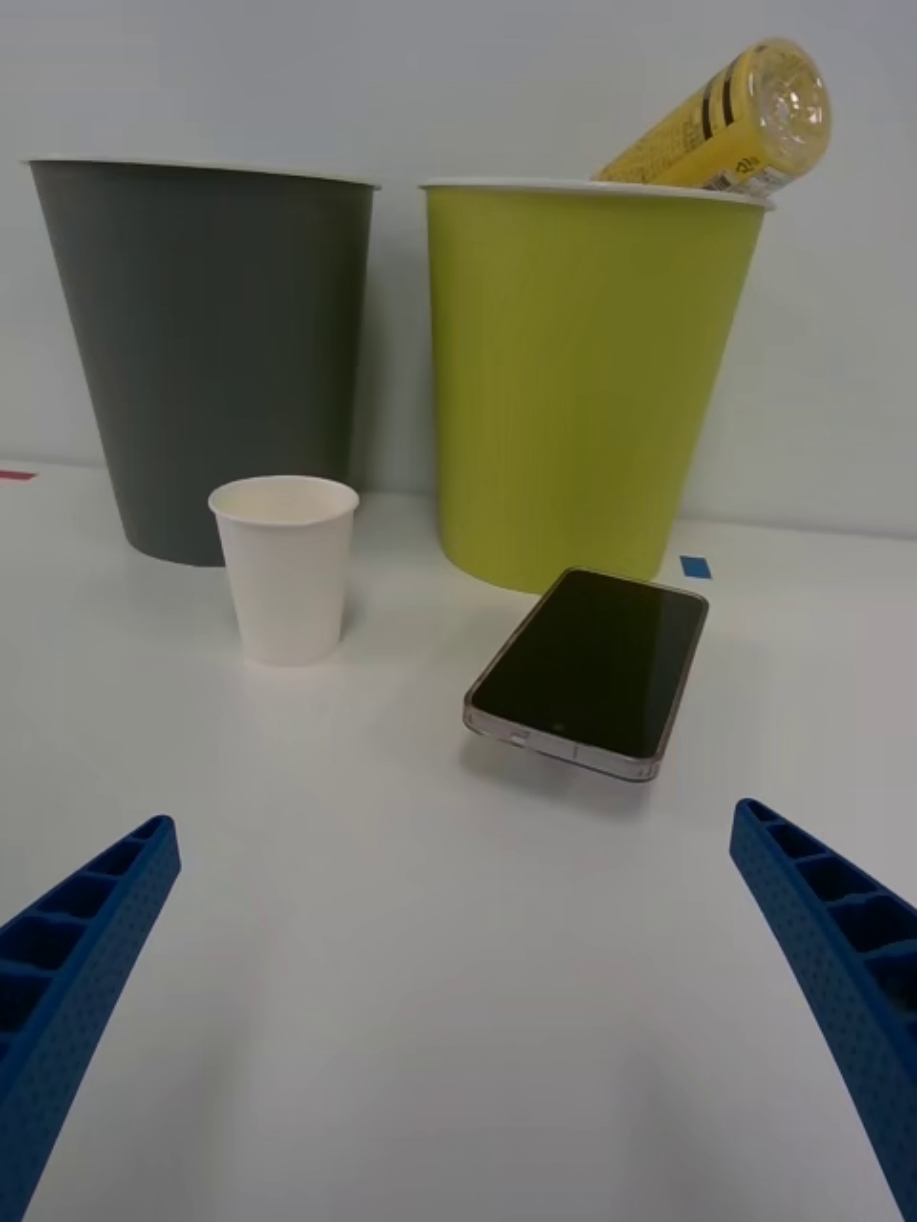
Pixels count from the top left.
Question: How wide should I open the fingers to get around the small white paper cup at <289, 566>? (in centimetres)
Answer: Around 6.0 cm.

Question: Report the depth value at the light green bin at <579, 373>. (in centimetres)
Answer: Around 40.7 cm.

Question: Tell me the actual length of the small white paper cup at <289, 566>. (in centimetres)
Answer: Around 10.0 cm.

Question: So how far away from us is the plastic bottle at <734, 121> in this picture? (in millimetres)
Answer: Around 350 mm.

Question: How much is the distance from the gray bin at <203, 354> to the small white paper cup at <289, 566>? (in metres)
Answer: Around 0.149 m.

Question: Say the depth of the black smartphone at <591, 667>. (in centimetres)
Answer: Around 33.0 cm.

